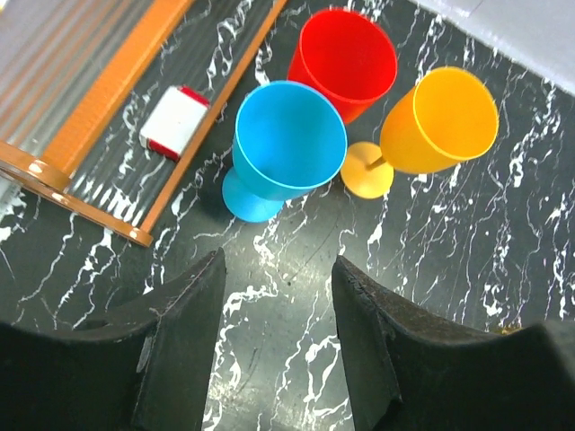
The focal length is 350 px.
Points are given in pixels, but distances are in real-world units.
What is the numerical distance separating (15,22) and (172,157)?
173mm

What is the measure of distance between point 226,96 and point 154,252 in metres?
0.190

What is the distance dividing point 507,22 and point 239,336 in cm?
58.3

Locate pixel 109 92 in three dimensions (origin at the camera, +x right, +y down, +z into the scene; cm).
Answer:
(-11.7, -8.5, 23.7)

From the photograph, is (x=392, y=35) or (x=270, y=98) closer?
(x=270, y=98)

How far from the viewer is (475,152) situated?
30.3cm

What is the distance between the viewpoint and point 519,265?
48.4cm

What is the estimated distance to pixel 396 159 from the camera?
0.338 metres

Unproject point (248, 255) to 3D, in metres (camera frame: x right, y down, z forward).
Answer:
(-0.037, 0.042, 0.399)

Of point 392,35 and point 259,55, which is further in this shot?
point 392,35

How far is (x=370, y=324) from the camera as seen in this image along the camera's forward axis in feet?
0.273

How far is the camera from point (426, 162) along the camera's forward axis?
31.0 centimetres

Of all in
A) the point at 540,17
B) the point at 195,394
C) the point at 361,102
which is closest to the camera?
the point at 195,394

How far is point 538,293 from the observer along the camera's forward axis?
1.589 ft

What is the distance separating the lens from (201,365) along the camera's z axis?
4.30 inches

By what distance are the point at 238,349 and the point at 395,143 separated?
26.6cm

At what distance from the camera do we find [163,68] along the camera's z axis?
409 mm
